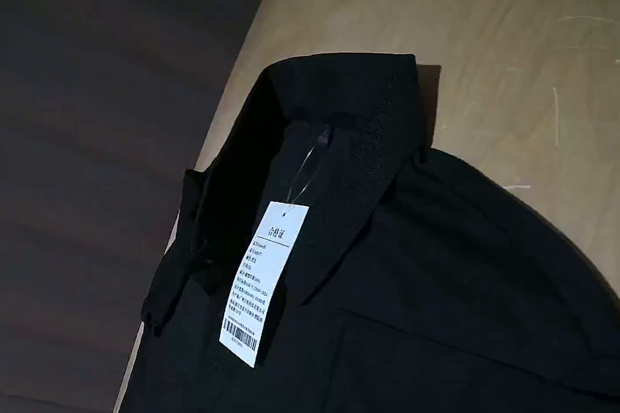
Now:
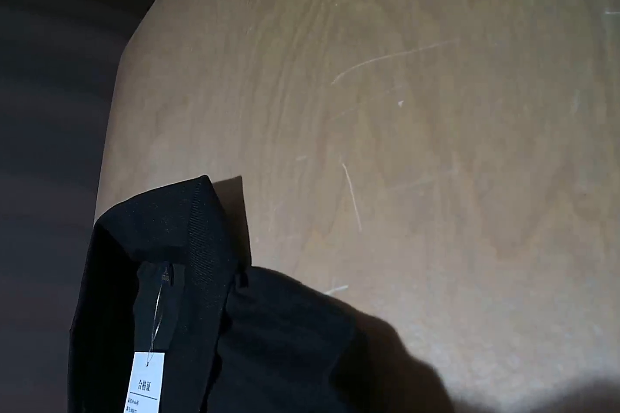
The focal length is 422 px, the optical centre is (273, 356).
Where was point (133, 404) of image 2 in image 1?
[258, 247]
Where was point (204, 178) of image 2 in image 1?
[410, 57]
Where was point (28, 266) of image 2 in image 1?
[135, 103]
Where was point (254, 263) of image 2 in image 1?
[435, 146]
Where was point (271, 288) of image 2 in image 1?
[455, 171]
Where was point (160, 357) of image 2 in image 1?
[303, 210]
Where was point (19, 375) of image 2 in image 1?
[102, 208]
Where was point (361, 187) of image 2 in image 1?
[567, 112]
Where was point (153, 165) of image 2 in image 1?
[329, 32]
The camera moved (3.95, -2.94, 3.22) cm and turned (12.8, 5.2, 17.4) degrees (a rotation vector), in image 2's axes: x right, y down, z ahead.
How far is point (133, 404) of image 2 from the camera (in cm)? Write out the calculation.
Match in image 1: (258, 247)
Lens distortion: small
Without the rotation = (258, 247) rotated by (-12.8, -5.2, -17.4) degrees = (204, 357)
Disparity in x = 204 - 133 = 71 px
Pixels from centre = 204 - 273 = -69 px
Depth = (focal length * move right - pixels from centre * move ahead) / disparity = (422 * 3.95 - (-69) * 3.22) / 71 = (1666.9 - (-222.18)) / 71 = 1889.08 / 71 = 26.6 cm
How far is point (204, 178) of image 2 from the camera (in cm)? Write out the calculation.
Match in image 1: (410, 57)
Lens distortion: too large to triangulate
Depth by eye ≈ 18.6 cm
